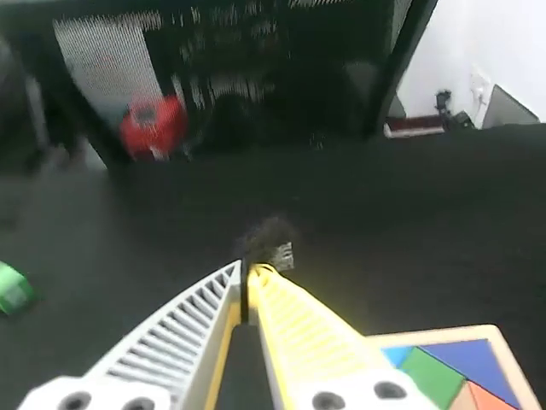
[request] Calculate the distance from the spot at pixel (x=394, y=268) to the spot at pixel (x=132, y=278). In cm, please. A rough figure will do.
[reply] Looks like 25 cm.
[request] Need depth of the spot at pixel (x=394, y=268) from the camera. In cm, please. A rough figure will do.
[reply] Around 35 cm.
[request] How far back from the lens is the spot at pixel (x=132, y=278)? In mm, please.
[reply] Close to 381 mm.
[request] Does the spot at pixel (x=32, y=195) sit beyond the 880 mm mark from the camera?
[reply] No
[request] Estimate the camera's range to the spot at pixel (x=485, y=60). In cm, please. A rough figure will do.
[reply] Depth: 123 cm.
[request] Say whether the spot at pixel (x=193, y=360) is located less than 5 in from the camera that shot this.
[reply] Yes
